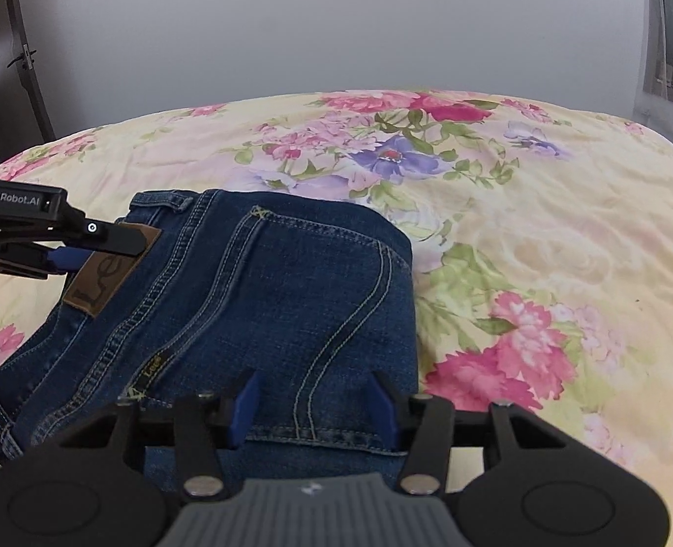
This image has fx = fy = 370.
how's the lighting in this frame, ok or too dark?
OK, fairly even light
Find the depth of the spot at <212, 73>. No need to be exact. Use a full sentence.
The spot at <212, 73> is at a depth of 1.5 meters.
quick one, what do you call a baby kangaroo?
A joey
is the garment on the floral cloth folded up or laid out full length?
It is folded up into a compact bundle.
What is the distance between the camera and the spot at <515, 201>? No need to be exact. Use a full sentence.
The spot at <515, 201> has a depth from the camera of 0.3 meters.
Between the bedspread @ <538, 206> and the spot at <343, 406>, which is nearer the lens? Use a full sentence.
Comparing how far the spot at <343, 406> and the bedspread @ <538, 206> are from the camera, the nearer is the spot at <343, 406>.
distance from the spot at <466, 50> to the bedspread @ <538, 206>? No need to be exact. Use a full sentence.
A straight line from the spot at <466, 50> to the bedspread @ <538, 206> would be 1.4 meters long.
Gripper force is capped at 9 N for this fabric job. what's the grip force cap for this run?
9 N
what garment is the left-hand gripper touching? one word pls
Jeans
